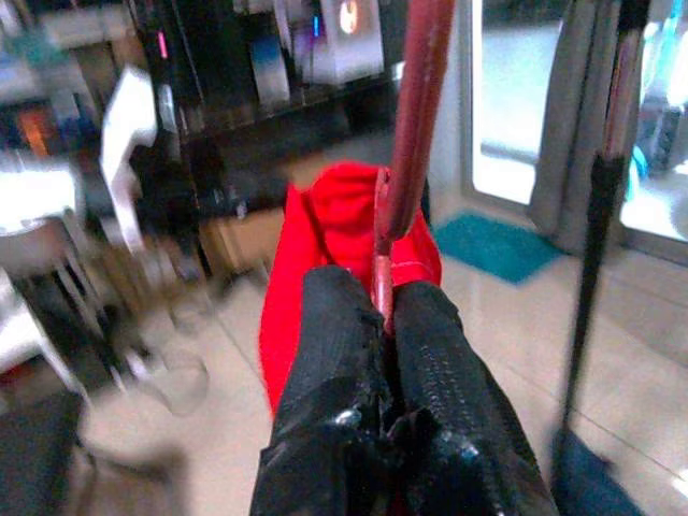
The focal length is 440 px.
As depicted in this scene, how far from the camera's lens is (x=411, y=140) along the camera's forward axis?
62 mm

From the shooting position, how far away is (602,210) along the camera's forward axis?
493mm

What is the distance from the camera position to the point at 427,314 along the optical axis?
3.00 inches

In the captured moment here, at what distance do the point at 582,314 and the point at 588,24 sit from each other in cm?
86.5

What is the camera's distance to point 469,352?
0.226ft

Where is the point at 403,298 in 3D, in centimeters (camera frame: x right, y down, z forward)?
(1.1, 0.8, 8.3)

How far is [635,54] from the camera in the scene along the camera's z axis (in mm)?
403

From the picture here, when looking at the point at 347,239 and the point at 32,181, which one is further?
the point at 32,181

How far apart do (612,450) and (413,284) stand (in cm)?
103.8

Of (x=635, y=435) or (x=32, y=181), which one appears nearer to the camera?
(x=32, y=181)

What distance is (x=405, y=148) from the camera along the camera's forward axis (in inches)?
2.49

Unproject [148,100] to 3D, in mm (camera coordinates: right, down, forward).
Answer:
(-102, -80, 225)

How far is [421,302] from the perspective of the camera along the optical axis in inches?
3.15

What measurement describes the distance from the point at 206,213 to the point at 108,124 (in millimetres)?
70

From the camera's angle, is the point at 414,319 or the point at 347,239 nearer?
the point at 414,319

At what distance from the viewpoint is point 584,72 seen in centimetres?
113.1

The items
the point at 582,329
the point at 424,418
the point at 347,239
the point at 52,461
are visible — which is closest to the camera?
the point at 424,418

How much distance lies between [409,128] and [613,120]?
1.546ft

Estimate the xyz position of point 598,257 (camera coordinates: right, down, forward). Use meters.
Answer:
(0.309, 0.003, 0.532)

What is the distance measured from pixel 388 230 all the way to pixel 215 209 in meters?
0.21

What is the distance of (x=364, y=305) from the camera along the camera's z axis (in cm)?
7.6

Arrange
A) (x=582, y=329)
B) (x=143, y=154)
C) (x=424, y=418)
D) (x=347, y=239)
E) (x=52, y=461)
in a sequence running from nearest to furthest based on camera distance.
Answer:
1. (x=424, y=418)
2. (x=347, y=239)
3. (x=143, y=154)
4. (x=582, y=329)
5. (x=52, y=461)
